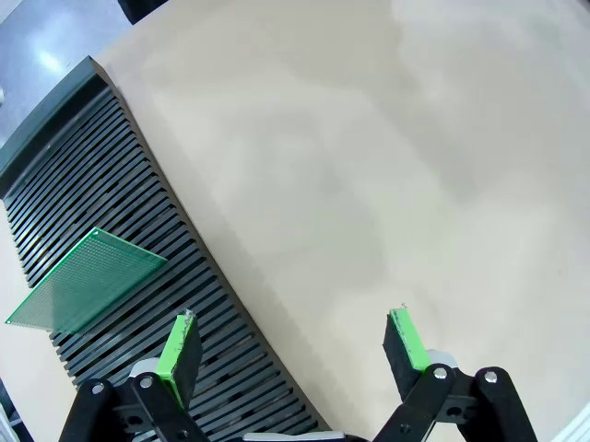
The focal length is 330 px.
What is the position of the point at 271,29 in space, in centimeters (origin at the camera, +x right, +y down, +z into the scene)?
(-2.1, -18.4, 27.5)

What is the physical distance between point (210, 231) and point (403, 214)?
0.15 meters

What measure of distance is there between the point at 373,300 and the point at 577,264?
0.647 ft

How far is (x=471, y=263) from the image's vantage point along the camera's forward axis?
9.10 inches

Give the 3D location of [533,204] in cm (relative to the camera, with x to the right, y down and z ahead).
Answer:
(20.2, -1.8, 23.1)

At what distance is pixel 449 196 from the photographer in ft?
0.79

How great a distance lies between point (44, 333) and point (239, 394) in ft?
0.69

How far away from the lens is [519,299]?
22.3 cm

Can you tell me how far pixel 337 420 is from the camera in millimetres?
224

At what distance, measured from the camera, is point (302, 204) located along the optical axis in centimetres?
24.9

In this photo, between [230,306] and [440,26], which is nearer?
[230,306]

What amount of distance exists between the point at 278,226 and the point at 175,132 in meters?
0.12

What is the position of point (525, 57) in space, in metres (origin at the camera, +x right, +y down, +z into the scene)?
(0.234, -0.171, 0.249)

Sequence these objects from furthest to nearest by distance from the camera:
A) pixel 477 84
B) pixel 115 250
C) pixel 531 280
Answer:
pixel 477 84, pixel 531 280, pixel 115 250

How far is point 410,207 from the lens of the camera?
242 mm

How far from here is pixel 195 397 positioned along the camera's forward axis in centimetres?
21.3

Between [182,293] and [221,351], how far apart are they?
0.162 feet

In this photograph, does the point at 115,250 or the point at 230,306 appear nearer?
the point at 115,250

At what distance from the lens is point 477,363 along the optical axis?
0.720 feet

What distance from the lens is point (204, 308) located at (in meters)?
0.22

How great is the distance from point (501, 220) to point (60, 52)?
200.5cm

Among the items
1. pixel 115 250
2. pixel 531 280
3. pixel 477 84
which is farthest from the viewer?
pixel 477 84
